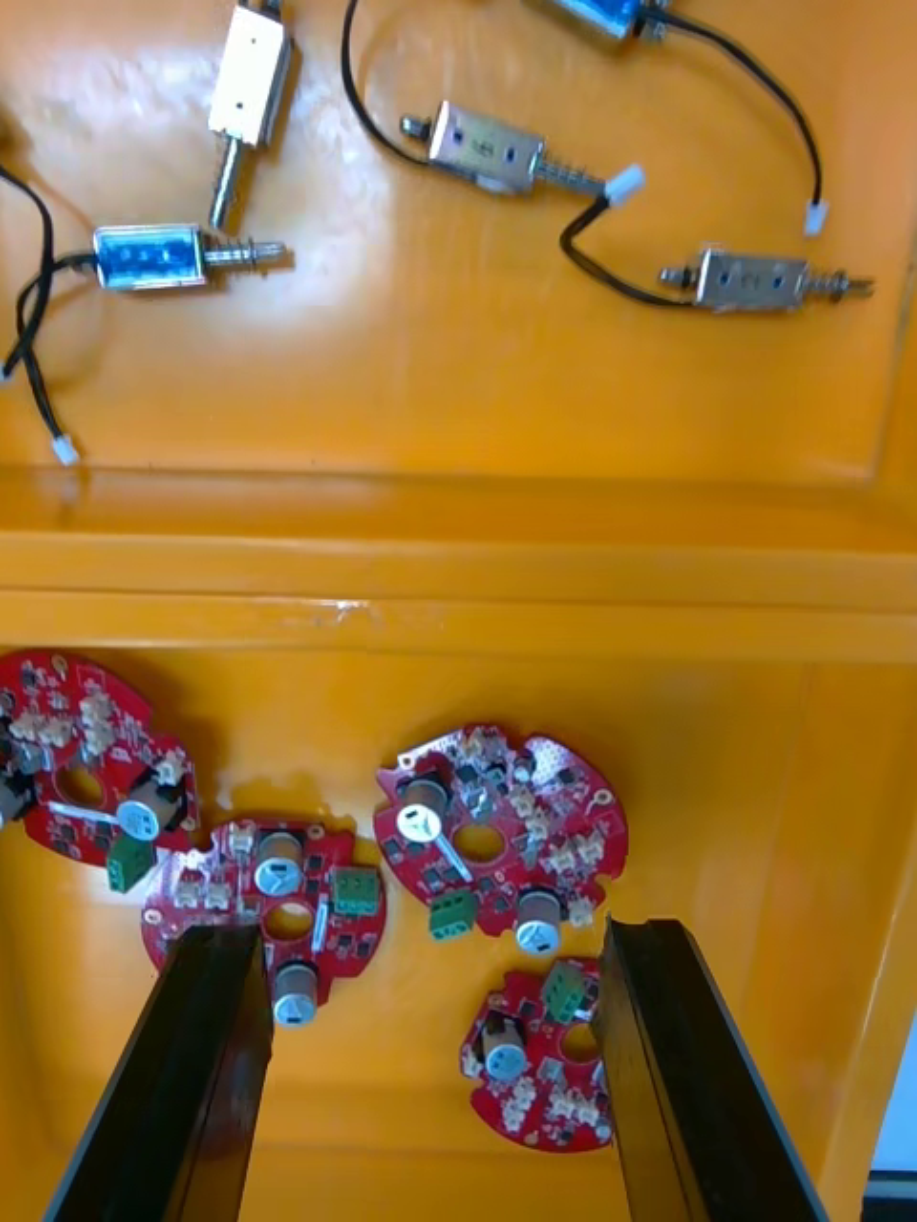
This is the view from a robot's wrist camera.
[request] the green block @ x=453, y=913 how wide
[reply] 1.7 cm
[request] Estimate the distance between the camera and the green block @ x=453, y=913.
[reply] 27.7 cm
[request] How far back from the lens is the round red circuit board @ x=48, y=718?
[reply] 25.5 cm
[request] I need the actual distance from the green block @ x=453, y=913 to the round red circuit board @ x=48, y=718, not the on-screen one.
[reply] 16.0 cm
